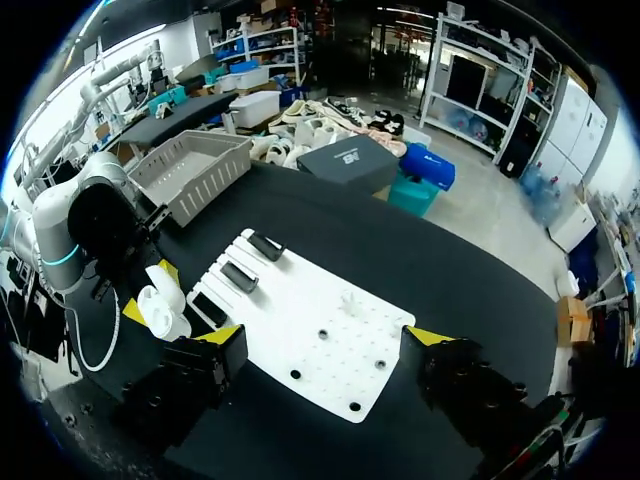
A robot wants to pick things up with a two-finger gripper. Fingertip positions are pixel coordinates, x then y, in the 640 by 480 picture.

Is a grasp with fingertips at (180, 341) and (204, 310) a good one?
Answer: No

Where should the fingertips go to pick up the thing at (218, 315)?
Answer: [[206, 324], [223, 300]]

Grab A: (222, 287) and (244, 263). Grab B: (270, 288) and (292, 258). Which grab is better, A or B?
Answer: A

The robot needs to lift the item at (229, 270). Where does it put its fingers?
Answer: [[234, 294], [252, 271]]

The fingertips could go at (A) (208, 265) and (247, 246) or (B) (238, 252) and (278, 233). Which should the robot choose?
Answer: B

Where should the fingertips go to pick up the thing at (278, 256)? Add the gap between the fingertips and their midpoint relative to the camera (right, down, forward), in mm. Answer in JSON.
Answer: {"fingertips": [[259, 262], [275, 240]], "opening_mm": 44, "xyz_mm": [-84, 0, 305]}

